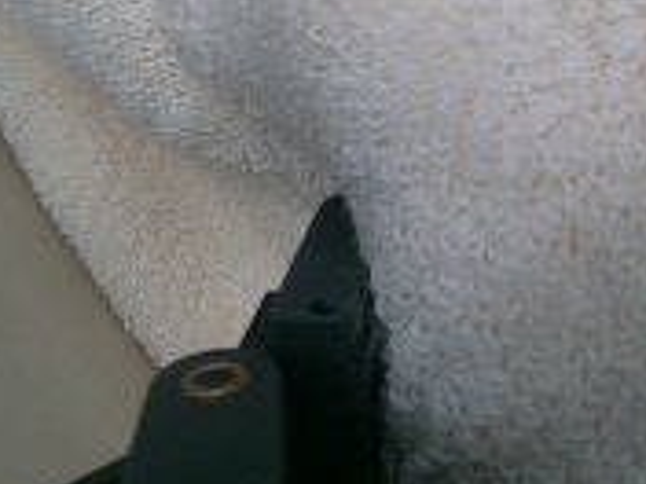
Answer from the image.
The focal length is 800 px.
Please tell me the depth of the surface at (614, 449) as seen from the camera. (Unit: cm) Looks like 7.1 cm.
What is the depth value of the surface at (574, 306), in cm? Estimated at 7.1 cm.
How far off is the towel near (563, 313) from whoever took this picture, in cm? Looks like 7.2 cm.
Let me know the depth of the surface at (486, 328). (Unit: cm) Around 7.4 cm.
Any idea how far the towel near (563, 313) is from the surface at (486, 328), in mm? I'd say 7 mm.
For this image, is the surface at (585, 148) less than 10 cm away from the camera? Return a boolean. True
